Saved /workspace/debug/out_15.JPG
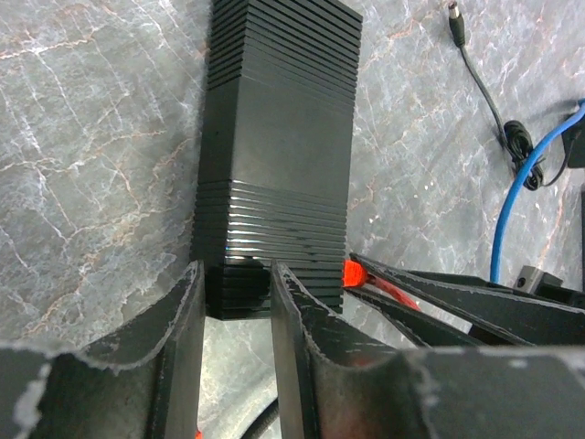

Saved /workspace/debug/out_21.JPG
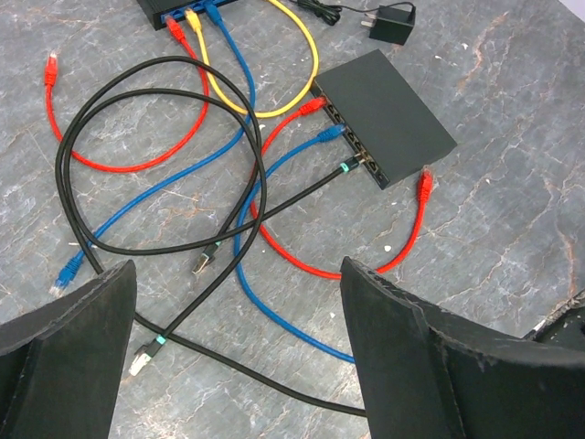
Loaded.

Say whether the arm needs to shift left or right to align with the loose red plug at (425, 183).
Right

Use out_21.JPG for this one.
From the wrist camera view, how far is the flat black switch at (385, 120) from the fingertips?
14.9 inches

